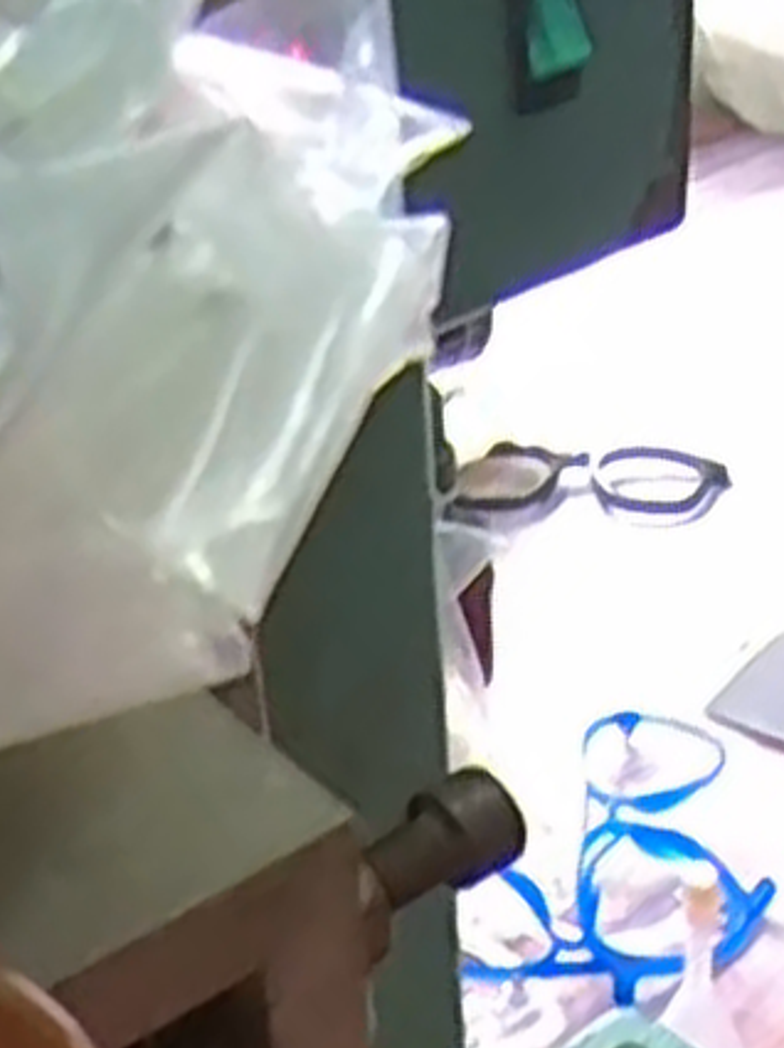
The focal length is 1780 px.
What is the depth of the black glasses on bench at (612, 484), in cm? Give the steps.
Opposite edges: (453, 480), (731, 484)
Real size ≈ 13.1 cm
Size in the image = √((731 - 453)² + (484 - 480)²) = 278 px
Depth = focal length × real size / size in the image = 1780 × 13.1 / 278 = 83.9 cm
